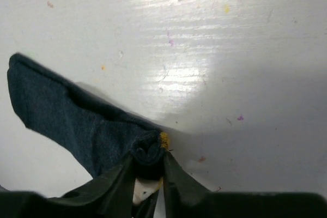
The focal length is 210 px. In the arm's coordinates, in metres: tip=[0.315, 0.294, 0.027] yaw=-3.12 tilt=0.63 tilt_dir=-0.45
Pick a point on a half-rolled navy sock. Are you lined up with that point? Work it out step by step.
Half-rolled navy sock: at (71, 117)
Where the gripper would land if it went straight down: (149, 156)
Error right in the picture ≈ -0.078 m
Error up in the picture ≈ 0.007 m
Picture right, in the arm's axes = (cos(yaw), sin(yaw)) = (cos(-3.12), sin(-3.12)) = (-1.000, -0.022)
Picture up, in the arm's axes = (-sin(yaw), cos(yaw)) = (0.022, -1.000)
Move = error right * picture right + error up * picture up = -0.078 * (-1.000, -0.022) + 0.007 * (0.022, -1.000) = (0.078, -0.005) m
Goal = tip + move = (0.315, 0.294) + (0.078, -0.005) = (0.393, 0.289) m
Length of the move = sqrt(0.078^2 + (-0.005)^2) = 0.078 m
Lined up (within 0.02 m)? 0.078 >= 0.02, so no
